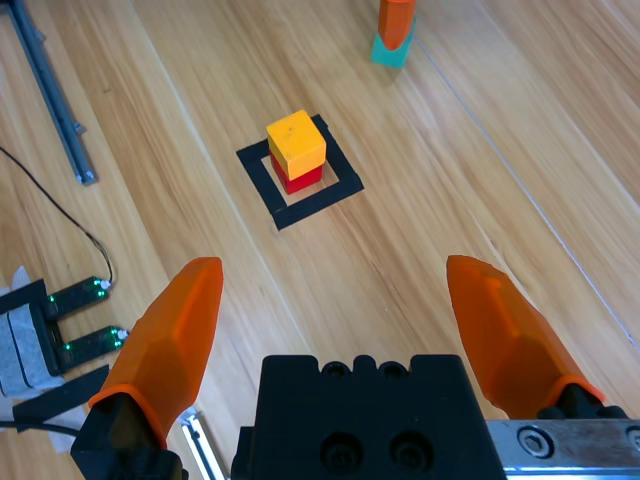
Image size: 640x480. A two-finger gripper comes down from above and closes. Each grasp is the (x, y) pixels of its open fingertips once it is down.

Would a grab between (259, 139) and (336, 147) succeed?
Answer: Yes

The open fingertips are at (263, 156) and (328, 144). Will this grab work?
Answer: Yes

